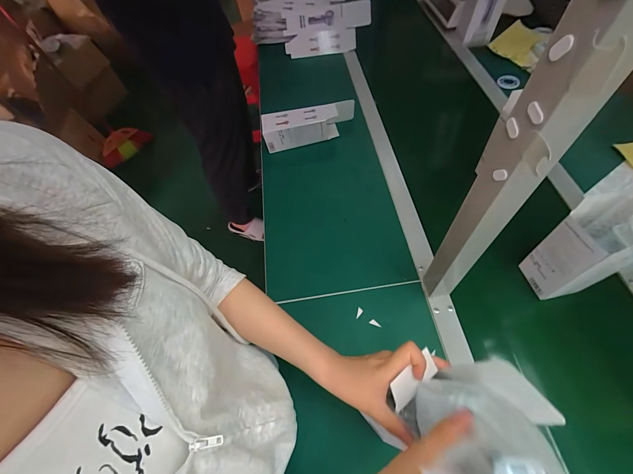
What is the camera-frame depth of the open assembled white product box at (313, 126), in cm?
77.7
